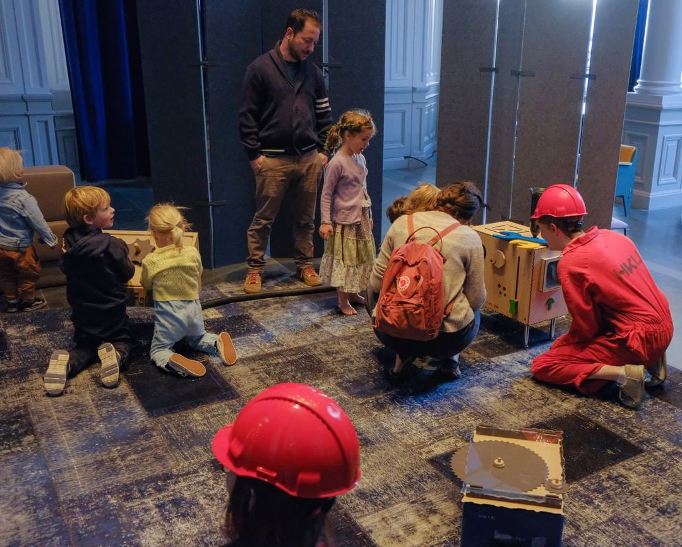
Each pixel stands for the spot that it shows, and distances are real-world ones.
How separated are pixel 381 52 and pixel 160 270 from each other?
2.37 metres

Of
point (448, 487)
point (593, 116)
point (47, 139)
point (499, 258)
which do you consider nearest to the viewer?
point (448, 487)

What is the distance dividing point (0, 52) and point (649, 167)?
19.6ft

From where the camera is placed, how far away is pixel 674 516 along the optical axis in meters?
2.36

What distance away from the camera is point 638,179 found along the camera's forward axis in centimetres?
693

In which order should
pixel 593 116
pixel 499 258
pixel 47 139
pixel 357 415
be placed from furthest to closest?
pixel 47 139, pixel 593 116, pixel 499 258, pixel 357 415

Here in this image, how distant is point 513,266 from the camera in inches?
142

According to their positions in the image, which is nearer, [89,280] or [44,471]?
[44,471]

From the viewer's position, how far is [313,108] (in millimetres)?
4344

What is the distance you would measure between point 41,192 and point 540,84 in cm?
307

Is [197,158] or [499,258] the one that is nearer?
[499,258]

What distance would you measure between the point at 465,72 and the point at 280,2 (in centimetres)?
127

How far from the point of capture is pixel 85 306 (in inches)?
132

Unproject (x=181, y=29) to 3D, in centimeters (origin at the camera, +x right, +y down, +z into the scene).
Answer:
(-97, -149, 446)

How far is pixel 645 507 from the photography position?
2402mm

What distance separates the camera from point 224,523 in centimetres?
139

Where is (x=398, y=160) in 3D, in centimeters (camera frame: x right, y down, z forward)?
(69, -136, 886)

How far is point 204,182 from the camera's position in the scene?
187 inches

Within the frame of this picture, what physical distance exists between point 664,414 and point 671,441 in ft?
0.78

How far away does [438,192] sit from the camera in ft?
10.6

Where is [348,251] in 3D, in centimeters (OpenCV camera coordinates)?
(4, -12, 395)

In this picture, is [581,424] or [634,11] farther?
[634,11]

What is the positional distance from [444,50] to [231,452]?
3.92 meters
